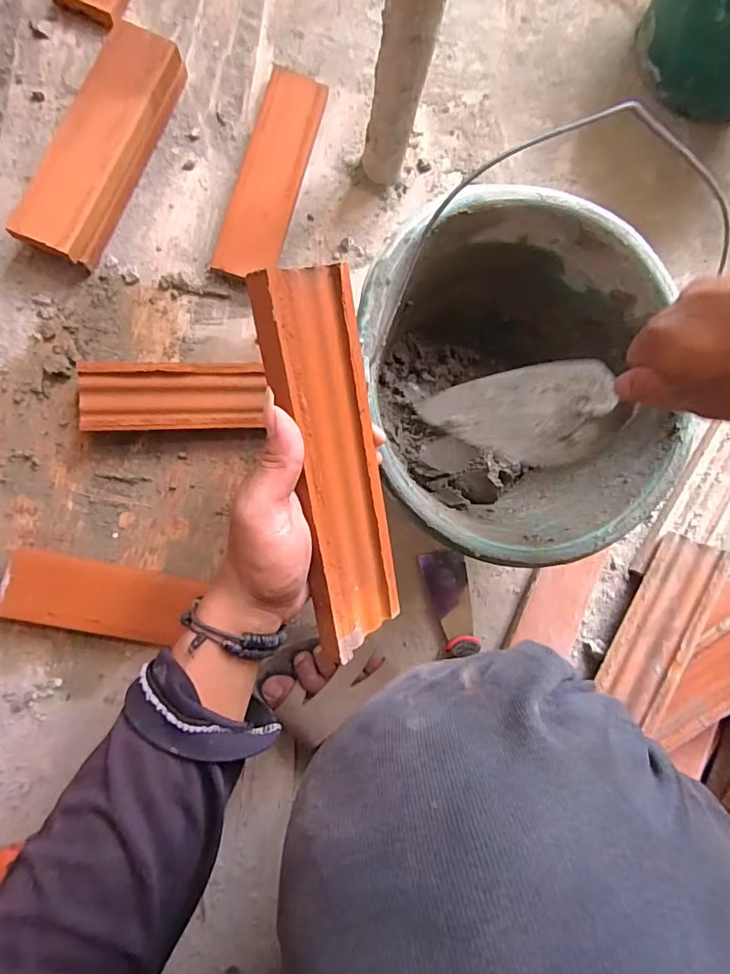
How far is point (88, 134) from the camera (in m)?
0.440
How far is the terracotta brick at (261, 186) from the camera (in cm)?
49.8
